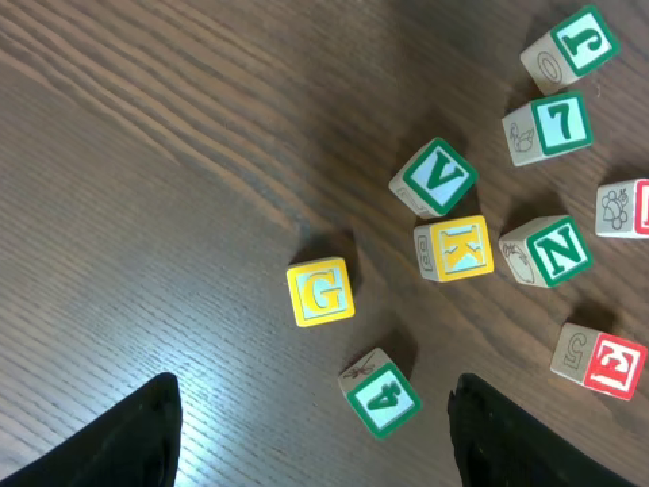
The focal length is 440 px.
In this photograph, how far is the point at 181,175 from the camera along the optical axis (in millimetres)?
244

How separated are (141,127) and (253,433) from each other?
183 mm

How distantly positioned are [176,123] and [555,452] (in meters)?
0.236

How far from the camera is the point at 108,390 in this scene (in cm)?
23.9

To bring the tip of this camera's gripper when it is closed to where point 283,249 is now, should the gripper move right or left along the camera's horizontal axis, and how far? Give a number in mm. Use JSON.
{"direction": "left", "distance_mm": 20}

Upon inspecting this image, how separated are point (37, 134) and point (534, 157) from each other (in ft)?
0.896

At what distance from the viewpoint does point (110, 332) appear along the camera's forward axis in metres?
0.240

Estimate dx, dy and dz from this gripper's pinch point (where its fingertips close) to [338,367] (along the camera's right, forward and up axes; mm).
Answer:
(11, 156, -37)

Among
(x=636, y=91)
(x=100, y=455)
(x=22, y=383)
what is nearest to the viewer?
(x=100, y=455)

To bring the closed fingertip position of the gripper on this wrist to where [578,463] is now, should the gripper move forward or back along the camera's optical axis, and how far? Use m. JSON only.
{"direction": "back", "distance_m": 0.036}

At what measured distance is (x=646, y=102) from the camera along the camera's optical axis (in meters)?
0.270

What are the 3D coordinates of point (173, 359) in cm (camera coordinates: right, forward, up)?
(-8.4, 24.3, -6.5)

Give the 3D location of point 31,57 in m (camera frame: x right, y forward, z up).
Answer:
(-0.163, 0.237, 0.103)

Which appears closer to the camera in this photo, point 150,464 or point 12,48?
point 150,464

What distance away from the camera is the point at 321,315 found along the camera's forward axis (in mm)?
220

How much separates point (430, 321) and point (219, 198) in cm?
14.0

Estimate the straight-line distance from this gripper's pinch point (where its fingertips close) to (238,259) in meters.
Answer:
0.160

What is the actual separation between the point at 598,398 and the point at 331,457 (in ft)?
0.536

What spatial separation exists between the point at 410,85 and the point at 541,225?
0.352ft

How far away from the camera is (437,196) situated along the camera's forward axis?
226mm

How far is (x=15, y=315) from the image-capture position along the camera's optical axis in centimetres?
23.5

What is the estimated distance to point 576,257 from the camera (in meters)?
0.232

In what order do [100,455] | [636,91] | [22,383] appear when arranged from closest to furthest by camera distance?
[100,455], [22,383], [636,91]

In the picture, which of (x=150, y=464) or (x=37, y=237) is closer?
(x=150, y=464)

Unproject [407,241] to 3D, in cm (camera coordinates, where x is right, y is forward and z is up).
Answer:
(4.8, 25.5, 0.1)

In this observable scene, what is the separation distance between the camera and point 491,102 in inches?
10.27
